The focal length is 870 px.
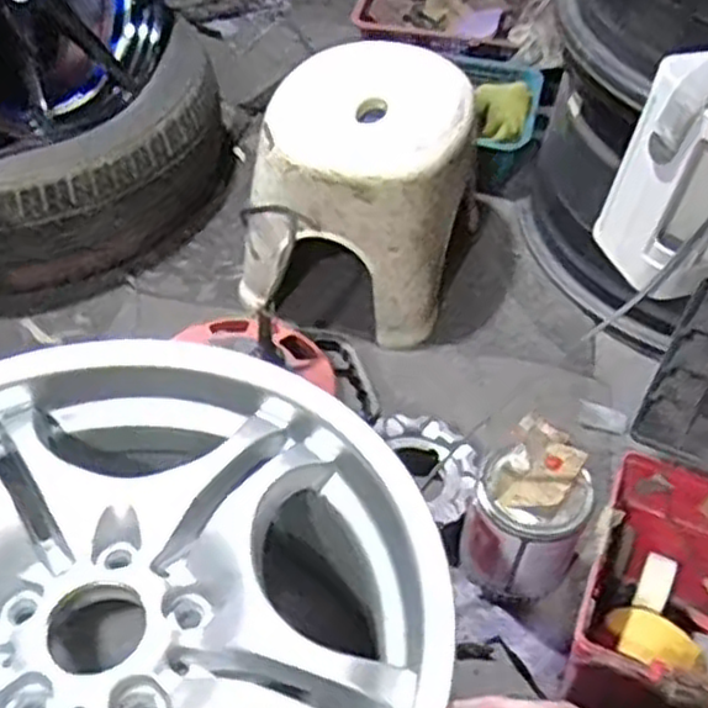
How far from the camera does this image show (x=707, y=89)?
567mm

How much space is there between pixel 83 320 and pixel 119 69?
1.009 ft

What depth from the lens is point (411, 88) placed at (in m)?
0.981

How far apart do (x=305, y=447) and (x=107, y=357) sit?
0.174 m

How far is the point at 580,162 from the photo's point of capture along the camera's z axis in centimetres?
101.0

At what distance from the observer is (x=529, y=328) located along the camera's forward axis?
3.385 ft

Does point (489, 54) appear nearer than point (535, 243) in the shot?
No

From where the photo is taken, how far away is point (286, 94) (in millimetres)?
961

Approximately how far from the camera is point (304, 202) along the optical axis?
35.96 inches

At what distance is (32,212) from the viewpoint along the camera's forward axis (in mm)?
963

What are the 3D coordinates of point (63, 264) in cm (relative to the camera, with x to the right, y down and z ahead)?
(-34.2, -10.5, 103.2)

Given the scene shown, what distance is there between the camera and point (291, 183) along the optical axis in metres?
0.906

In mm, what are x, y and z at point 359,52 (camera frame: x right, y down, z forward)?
(7, -351, 1018)

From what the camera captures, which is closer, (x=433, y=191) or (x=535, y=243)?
(x=433, y=191)

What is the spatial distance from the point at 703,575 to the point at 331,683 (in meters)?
0.412

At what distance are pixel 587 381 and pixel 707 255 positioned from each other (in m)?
0.369

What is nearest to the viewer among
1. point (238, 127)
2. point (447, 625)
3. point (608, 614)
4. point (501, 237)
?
point (447, 625)

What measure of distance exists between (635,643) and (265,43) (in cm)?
107.2

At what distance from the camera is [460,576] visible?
0.816 m

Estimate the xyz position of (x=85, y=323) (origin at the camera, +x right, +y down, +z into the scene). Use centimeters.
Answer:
(-31.8, -3.6, 103.6)

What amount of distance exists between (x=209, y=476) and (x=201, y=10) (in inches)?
43.15

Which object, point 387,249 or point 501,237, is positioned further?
point 501,237

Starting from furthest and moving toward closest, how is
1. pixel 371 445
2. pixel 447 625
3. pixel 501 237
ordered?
pixel 501 237 > pixel 371 445 > pixel 447 625
